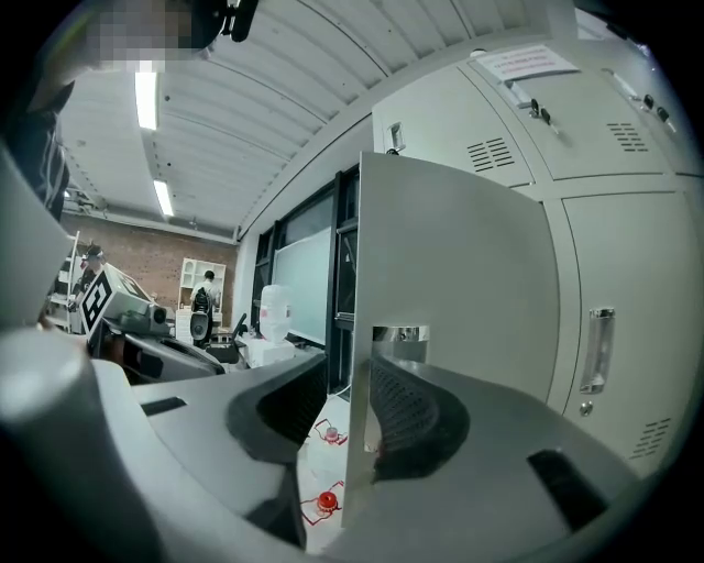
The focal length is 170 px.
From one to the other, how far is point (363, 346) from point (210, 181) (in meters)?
3.263

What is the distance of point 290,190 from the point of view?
206.2 cm

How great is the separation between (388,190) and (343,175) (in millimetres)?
1903

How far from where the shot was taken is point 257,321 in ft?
10.297

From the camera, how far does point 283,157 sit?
176.3 cm

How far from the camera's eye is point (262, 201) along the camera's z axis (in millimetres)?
2563

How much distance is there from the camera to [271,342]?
1209 mm

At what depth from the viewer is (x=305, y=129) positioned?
1.381 metres

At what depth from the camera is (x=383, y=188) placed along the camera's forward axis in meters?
0.123

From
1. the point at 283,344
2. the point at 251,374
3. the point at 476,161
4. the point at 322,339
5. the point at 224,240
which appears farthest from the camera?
the point at 224,240

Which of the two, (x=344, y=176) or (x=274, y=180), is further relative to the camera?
(x=274, y=180)

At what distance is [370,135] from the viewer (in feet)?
3.939

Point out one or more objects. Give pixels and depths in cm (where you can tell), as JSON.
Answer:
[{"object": "chrome fitting", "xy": [397, 331], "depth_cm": 11.2}, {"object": "locker door", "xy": [451, 264]}]

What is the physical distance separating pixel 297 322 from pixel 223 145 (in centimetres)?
237.7

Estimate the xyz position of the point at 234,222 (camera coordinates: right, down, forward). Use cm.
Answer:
(-279.6, -130.0, 346.2)

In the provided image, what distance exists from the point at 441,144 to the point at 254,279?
3927mm

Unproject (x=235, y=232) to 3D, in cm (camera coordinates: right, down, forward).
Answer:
(-297.7, -113.8, 376.9)

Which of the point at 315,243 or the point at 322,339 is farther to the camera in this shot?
the point at 315,243
